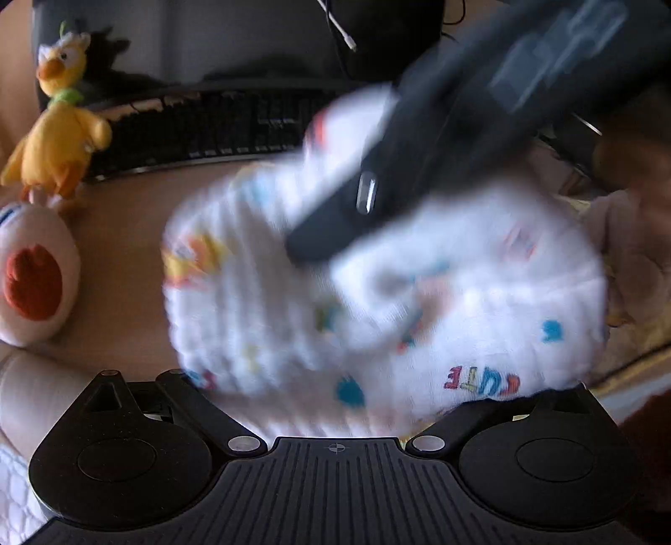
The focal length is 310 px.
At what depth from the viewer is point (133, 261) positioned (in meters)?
0.291

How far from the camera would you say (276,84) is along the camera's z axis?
15.23 inches

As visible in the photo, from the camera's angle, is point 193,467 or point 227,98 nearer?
point 193,467

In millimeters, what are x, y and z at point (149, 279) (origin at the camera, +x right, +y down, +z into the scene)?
(-188, 1, 280)

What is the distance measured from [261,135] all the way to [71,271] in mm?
302

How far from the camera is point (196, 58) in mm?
347

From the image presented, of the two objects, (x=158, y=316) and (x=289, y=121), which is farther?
(x=289, y=121)

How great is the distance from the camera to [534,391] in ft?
0.234

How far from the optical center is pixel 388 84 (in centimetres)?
38.0

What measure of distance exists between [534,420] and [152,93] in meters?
0.574

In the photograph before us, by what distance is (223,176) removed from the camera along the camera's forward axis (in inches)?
14.95

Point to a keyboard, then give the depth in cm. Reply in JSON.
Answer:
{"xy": [201, 126], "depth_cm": 39.1}

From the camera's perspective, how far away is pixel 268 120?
408 mm

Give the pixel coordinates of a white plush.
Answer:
(36, 277)

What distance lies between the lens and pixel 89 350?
0.743 ft

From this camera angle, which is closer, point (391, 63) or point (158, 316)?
point (158, 316)

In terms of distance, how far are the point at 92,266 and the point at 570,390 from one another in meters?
0.411

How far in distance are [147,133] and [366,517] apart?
1.699ft

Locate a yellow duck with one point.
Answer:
(59, 126)

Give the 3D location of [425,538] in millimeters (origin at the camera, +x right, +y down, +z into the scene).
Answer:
(14, 41, 35)
